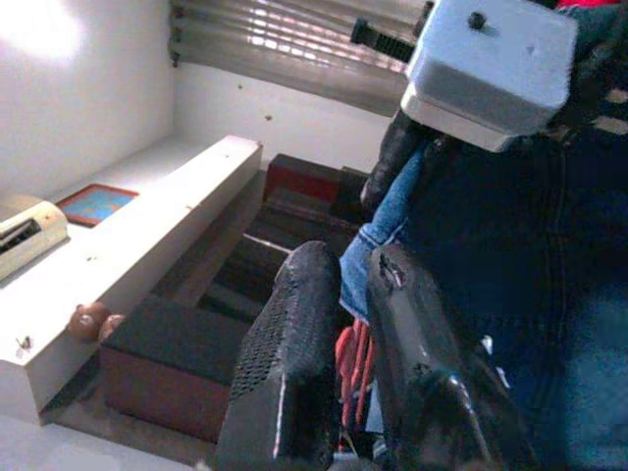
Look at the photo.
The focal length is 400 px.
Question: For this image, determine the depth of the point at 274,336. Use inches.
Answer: Roughly 2.5 inches.

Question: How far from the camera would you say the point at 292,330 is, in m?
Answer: Roughly 0.063 metres.

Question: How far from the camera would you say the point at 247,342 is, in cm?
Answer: Roughly 6.7 centimetres.

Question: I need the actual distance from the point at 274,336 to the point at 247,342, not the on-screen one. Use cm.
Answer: Roughly 0.7 centimetres.

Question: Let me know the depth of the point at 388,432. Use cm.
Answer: Roughly 6.4 centimetres.

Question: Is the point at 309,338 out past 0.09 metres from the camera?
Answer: No.

